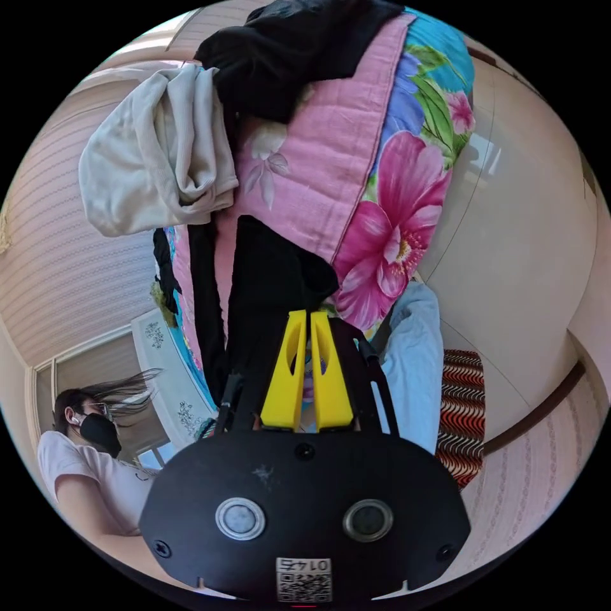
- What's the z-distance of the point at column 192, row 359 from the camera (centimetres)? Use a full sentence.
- The distance from the camera to the point at column 192, row 359 is 142.6 centimetres.
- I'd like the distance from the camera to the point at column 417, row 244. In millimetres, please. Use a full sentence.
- The depth of the point at column 417, row 244 is 240 millimetres.
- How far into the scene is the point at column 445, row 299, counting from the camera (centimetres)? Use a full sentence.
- The camera is separated from the point at column 445, row 299 by 70.1 centimetres.
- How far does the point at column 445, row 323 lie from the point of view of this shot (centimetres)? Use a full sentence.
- The distance between the lens and the point at column 445, row 323 is 72.7 centimetres.
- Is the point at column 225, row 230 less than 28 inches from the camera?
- Yep.
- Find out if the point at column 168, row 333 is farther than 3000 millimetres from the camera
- Nope.
